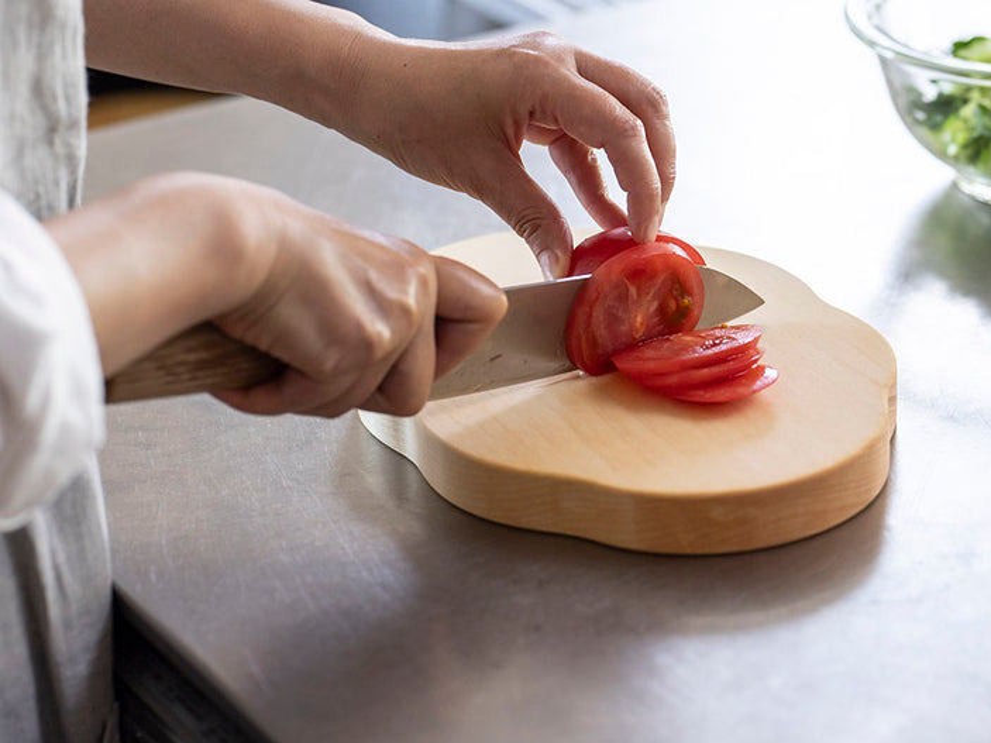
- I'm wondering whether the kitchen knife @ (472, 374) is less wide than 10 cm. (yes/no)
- yes
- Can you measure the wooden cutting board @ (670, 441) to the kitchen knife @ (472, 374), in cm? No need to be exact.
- I'd say 9 cm.
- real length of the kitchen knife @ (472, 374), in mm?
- I make the kitchen knife @ (472, 374) about 274 mm.
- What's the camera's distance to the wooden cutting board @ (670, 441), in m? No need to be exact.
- The depth is 0.80 m.
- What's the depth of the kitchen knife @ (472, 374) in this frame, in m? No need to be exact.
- Looks like 0.81 m.
